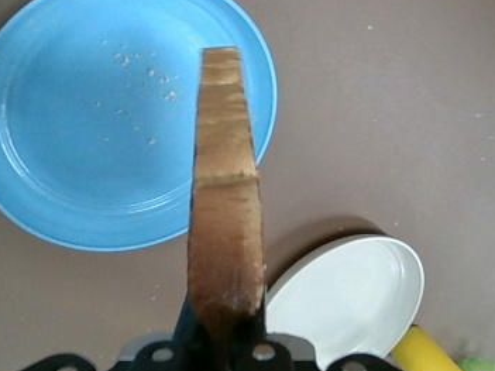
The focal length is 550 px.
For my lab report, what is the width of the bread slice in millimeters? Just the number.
17
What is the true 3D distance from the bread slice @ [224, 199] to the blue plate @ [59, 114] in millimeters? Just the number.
241
